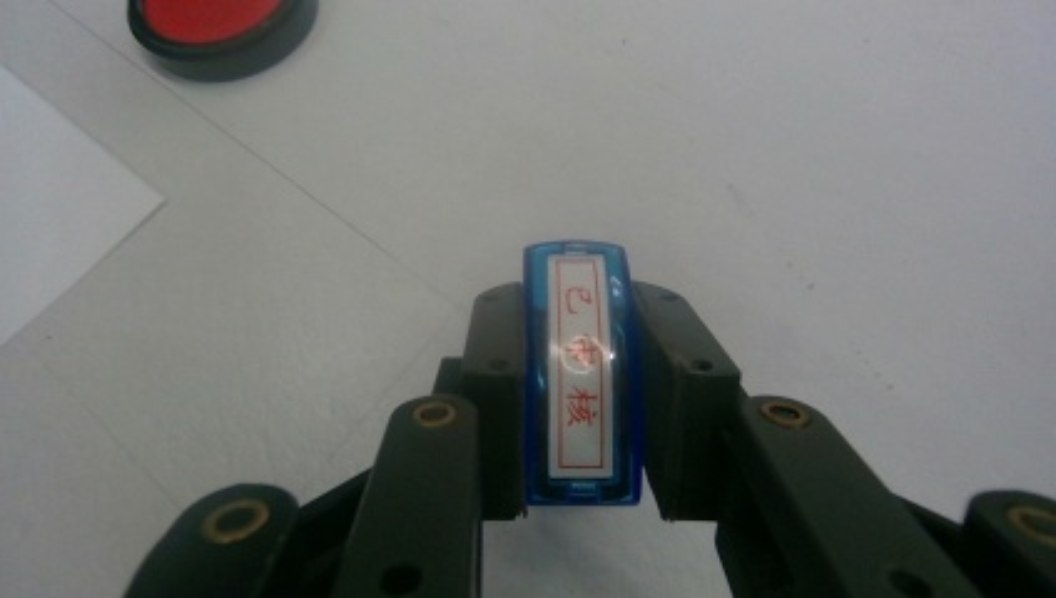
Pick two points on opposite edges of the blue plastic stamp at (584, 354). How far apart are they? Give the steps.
Real size ≈ 4.8 cm
Endpoints: (584, 242), (584, 502)
Size in the image = 502 − 242 = 260 px
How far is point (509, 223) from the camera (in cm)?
17.6
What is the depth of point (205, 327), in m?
0.167
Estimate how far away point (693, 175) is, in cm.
18.1
